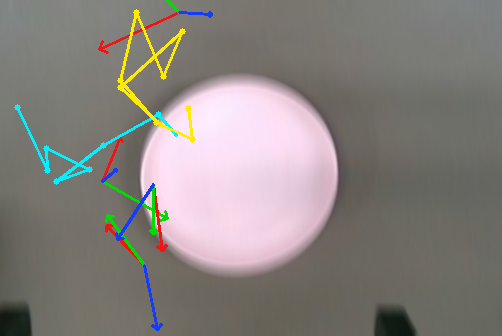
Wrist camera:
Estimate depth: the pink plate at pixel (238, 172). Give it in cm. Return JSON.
{"value_cm": 61.0}
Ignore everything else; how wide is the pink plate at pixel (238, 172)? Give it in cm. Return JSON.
{"value_cm": 20.2}
